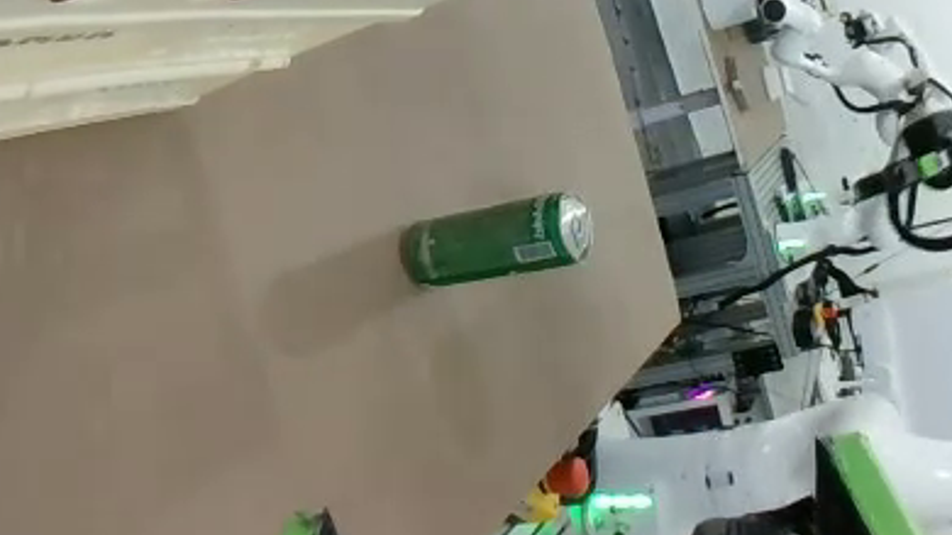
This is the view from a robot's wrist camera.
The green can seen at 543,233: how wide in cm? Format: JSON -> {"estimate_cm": 4.8}
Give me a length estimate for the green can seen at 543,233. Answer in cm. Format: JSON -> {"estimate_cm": 14.7}
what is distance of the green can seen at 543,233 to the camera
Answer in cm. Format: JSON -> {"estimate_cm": 62.5}
